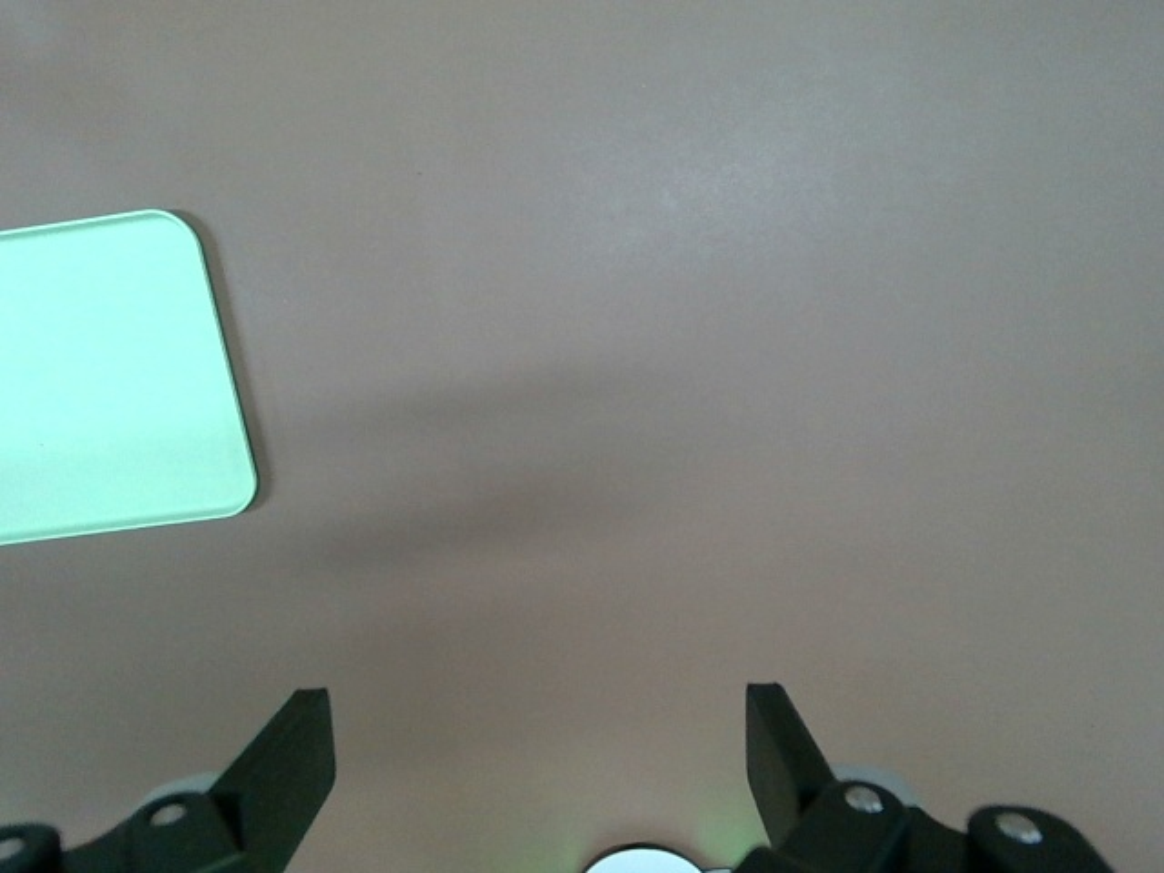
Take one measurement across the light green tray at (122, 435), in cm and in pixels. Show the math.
True size ≈ 26.9 cm
Edge pixels: (92, 219), (130, 528)
Size in pixels = sqrt((130 - 92)^2 + (528 - 219)^2) = 311 px
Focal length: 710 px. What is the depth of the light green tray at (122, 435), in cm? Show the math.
Depth = focal length * true size / size in pixels = 710 * 26.9 / 311 = 61.4 cm
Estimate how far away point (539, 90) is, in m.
0.550
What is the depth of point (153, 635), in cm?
66.6
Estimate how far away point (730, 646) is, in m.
0.649
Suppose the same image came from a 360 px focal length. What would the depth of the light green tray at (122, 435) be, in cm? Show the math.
Depth = focal length * true size / size in pixels = 360 * 26.9 / 311 = 31.1 cm
